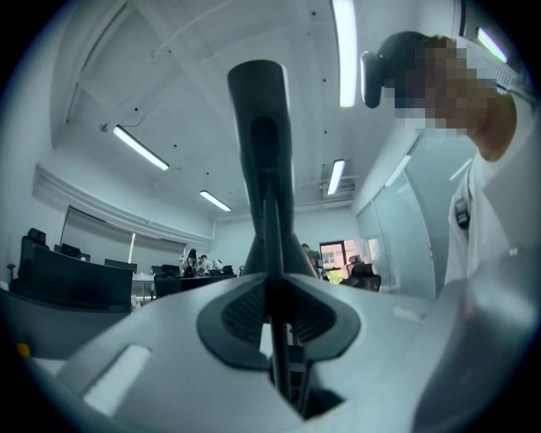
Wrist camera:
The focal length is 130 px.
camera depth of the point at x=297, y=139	250.6 cm
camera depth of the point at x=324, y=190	373.2 cm
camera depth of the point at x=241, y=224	466.1 cm
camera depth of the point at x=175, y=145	220.8 cm
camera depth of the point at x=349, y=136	240.8 cm
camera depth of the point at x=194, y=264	294.0 cm
